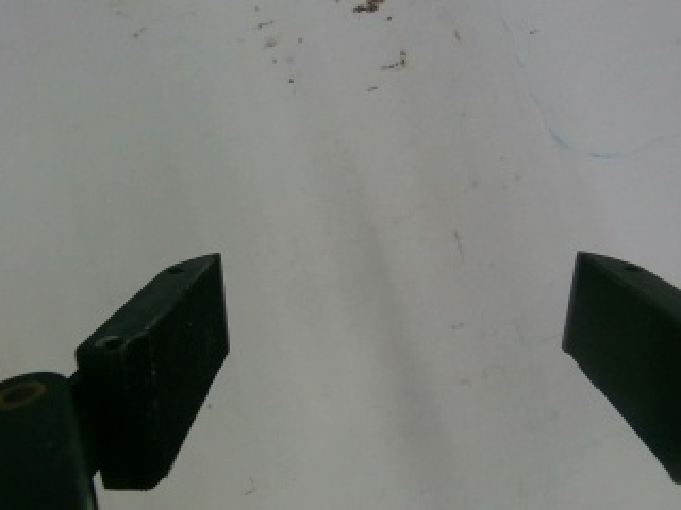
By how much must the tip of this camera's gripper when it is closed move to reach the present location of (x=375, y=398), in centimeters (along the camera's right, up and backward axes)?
(0.5, -6.3, -11.1)

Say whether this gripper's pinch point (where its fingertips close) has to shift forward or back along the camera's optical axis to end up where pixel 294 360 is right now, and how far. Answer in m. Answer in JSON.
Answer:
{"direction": "forward", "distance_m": 0.113}

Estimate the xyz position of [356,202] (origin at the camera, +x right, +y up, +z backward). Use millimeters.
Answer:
(8, 26, -229)

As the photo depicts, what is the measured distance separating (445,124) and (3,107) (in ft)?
0.733

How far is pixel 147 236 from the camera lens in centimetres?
23.1

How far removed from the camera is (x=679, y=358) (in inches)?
2.75

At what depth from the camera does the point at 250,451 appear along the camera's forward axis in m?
0.223

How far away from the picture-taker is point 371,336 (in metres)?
0.225

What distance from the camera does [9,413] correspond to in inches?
2.38

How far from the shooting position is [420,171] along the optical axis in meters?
0.229

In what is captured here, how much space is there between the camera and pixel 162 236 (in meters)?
0.231

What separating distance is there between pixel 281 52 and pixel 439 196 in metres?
0.108

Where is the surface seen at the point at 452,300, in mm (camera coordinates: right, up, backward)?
(55, -22, -224)

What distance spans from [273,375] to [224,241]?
0.070m

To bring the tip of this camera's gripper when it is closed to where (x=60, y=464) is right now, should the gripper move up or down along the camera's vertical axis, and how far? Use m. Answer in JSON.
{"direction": "down", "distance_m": 0.017}

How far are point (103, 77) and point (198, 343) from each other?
0.207 meters

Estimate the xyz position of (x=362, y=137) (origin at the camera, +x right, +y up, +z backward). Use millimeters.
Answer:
(11, 59, -230)

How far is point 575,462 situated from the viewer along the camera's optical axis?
218 millimetres

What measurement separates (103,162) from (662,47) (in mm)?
289

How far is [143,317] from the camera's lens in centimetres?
7.2

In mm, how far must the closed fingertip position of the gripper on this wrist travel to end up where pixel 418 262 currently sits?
117

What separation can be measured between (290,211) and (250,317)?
0.183ft
